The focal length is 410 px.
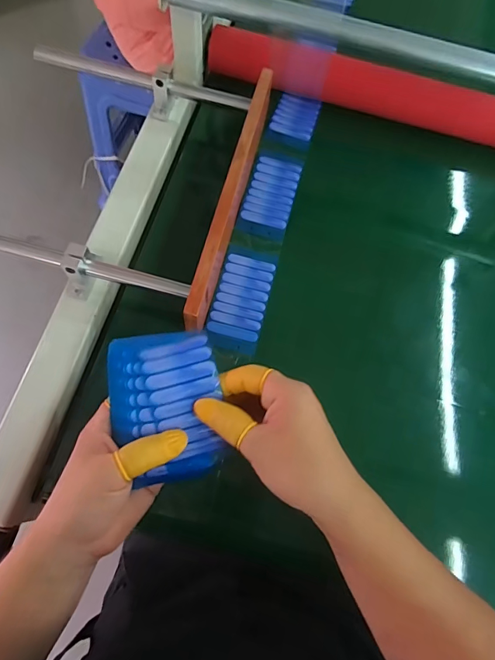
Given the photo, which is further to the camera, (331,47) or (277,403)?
(331,47)

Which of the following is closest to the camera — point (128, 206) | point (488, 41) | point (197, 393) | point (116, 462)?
point (116, 462)

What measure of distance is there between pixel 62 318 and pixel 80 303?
0.072 feet

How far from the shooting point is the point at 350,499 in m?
0.26

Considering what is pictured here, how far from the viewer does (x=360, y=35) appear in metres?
0.56

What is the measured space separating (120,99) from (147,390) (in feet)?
3.15

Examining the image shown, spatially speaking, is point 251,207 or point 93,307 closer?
point 93,307

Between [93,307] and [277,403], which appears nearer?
[277,403]

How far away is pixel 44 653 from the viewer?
0.974 ft

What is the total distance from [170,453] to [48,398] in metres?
0.15

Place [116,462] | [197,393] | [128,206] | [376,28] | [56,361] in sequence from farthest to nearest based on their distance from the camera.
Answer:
[376,28], [128,206], [56,361], [197,393], [116,462]

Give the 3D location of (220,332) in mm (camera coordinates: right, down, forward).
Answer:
(-27, 3, 406)

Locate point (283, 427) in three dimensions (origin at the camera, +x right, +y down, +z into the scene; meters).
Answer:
(0.024, 0.065, 0.270)

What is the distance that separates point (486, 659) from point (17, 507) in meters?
0.35

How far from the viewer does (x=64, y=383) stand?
1.218 ft

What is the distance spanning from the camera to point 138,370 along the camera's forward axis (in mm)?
301

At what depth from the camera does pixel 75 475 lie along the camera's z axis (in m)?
0.29

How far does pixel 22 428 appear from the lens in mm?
357

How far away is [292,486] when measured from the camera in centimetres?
26.2

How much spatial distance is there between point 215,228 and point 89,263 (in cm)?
12.3

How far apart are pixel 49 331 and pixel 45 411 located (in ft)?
0.24

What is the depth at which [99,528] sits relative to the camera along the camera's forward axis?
281mm

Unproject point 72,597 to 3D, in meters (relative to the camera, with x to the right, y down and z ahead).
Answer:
(-0.129, 0.196, 0.295)
